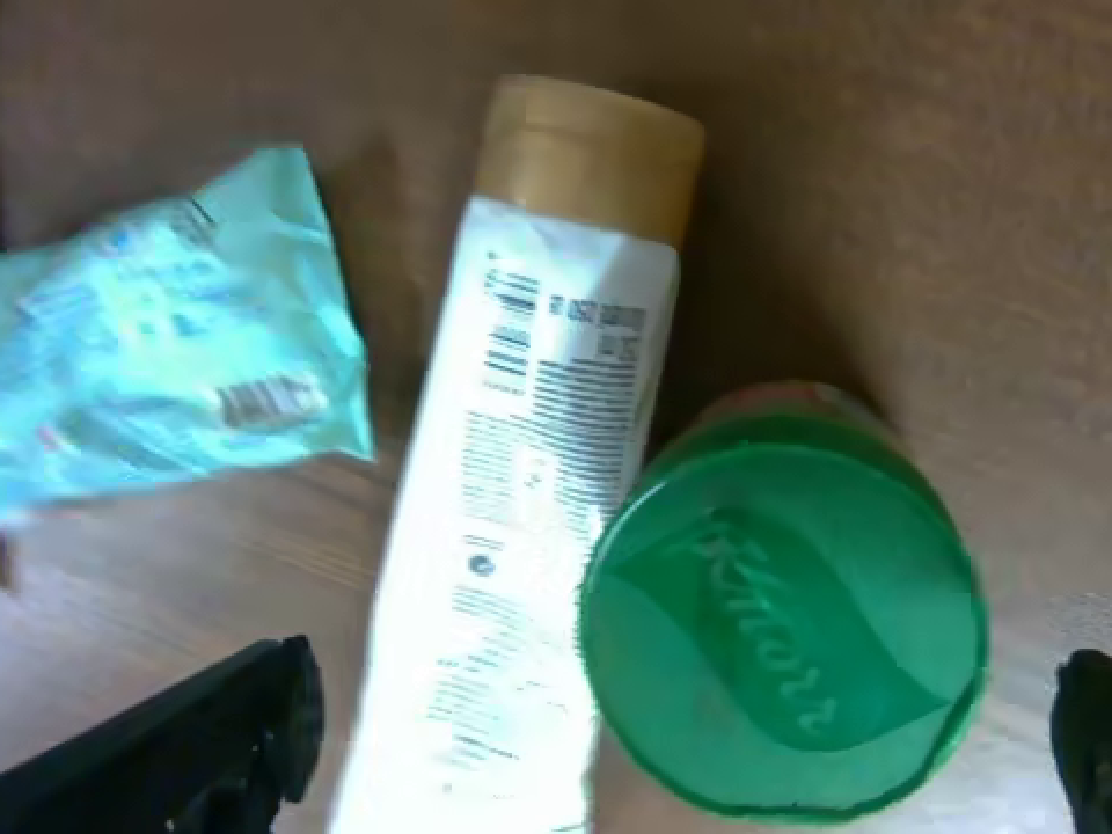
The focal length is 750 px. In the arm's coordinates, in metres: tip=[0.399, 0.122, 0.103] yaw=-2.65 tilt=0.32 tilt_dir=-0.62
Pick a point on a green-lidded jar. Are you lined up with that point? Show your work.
Green-lidded jar: at (784, 615)
Spot straight below the gripper: (691, 608)
Gap right in the picture ≈ 0.015 m
Gap up in the picture ≈ 0.000 m
Picture right, in the arm's axes = (cos(yaw), sin(yaw)) = (cos(-2.65), sin(-2.65)) = (-0.882, -0.472)
Picture up, in the arm's axes = (-sin(yaw), cos(yaw)) = (0.472, -0.882)
Move = gap right × picture right + gap up × picture up = 0.015 × (-0.882, -0.472) + 0.000 × (0.472, -0.882) = (-0.013, -0.007) m
Target = tip + move = (0.399, 0.122) + (-0.013, -0.007) = (0.386, 0.115) m
Distance to move = √((-0.013)² + (-0.007)²) = 0.015 m
Lined up (within 0.02 m)? 0.015 < 0.02, so yes
